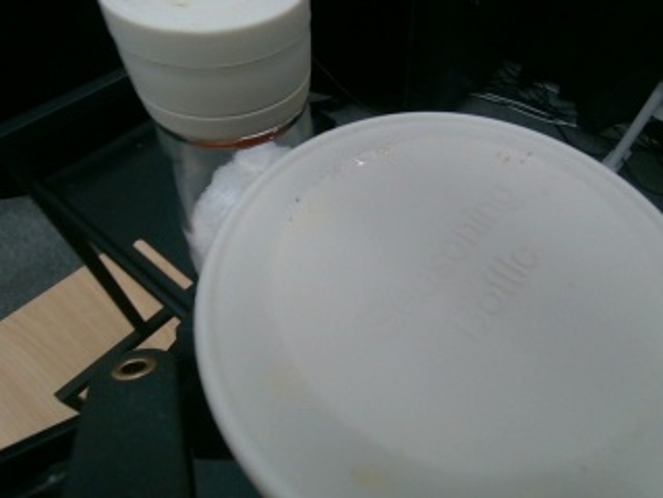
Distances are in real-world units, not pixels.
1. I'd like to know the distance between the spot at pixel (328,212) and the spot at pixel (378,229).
1.0 cm.
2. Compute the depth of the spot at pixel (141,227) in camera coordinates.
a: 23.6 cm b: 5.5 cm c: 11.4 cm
a
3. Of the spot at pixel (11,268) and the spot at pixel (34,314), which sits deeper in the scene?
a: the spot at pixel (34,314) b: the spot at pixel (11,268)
b
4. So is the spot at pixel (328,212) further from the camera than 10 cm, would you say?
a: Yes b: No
b
